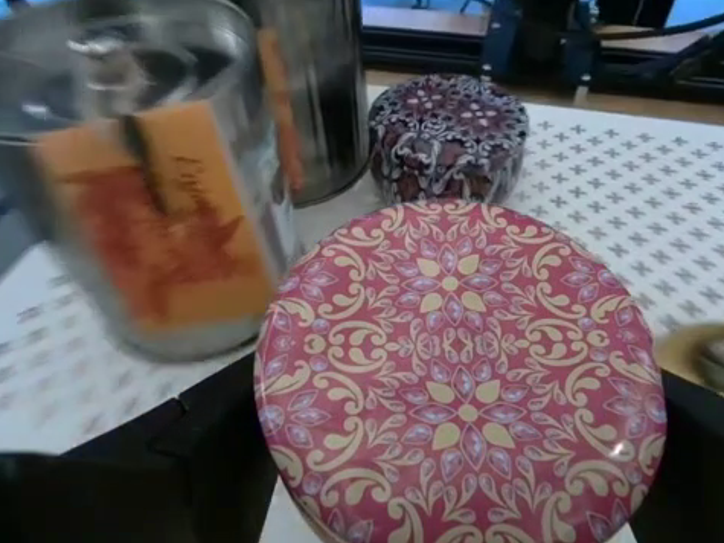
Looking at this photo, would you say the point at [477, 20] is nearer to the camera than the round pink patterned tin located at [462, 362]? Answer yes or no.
No
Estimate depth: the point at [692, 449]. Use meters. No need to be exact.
Looks like 0.07 meters.
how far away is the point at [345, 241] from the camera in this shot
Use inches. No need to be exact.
Around 3 inches.
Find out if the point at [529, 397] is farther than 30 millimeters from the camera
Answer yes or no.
Yes
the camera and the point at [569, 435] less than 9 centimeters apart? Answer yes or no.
Yes
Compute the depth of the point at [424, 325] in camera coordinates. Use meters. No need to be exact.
Its depth is about 0.07 meters.
